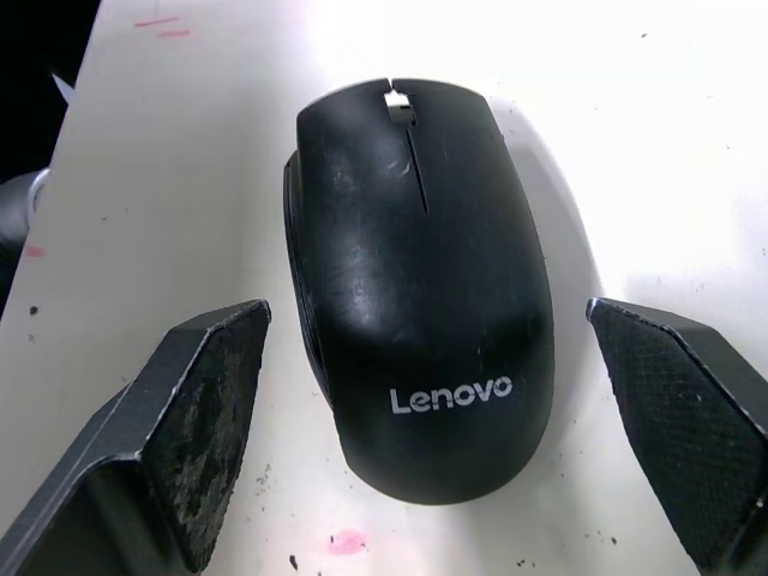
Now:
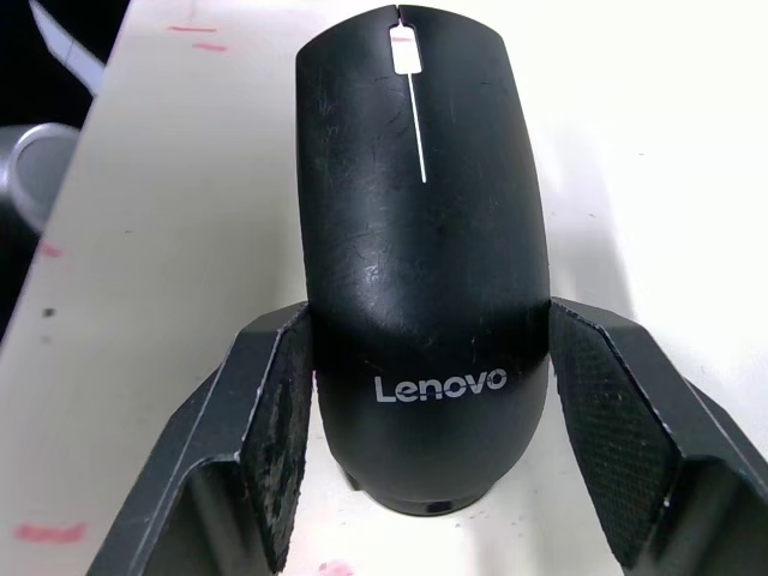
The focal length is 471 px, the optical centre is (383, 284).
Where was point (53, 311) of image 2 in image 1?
[37, 308]
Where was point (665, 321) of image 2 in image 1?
[715, 201]
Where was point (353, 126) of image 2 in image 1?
moved
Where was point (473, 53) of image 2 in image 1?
moved
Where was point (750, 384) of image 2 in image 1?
out of view
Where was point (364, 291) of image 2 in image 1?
moved
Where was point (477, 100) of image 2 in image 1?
moved
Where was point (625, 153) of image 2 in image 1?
[631, 35]
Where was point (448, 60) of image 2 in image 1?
moved
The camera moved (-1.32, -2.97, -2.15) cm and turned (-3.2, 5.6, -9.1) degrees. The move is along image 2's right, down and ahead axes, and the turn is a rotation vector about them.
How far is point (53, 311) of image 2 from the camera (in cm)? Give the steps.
In image 1: (37, 308)
Lens distortion: small
Corrected for the turn = (37, 308) rotated by (3.2, -5.6, 9.1) degrees = (-38, 219)
Disparity in y = 219 - 311 = -92 px
Pixels from centre = 219 - 284 = -65 px
Depth = (focal length * move down - pixels from centre * move ahead) / disparity = (471 * (-2.97) - (-65) * (-2.15)) / (-92) = (-1398.87 - 139.75) / (-92) = -1538.62 / (-92) = 16.7 cm
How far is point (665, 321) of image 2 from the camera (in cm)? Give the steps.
In image 1: (715, 201)
Lens distortion: small
Corrected for the turn = (715, 201) rotated by (3.2, -5.6, 9.1) degrees = (663, 227)
Disparity in y = 227 - 321 = -94 px
Pixels from centre = 227 - 284 = -57 px
Depth = (focal length * move down - pixels from centre * move ahead) / disparity = (471 * (-2.97) - (-57) * (-2.15)) / (-94) = (-1398.87 - 122.55) / (-94) = -1521.42 / (-94) = 16.2 cm
